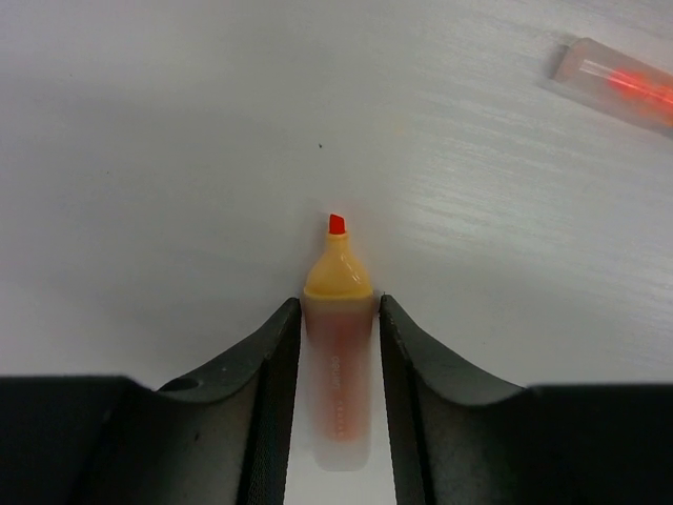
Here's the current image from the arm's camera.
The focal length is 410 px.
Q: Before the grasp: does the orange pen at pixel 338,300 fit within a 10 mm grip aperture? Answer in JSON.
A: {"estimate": false}
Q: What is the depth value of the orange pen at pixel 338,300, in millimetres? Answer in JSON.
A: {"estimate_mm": 141}
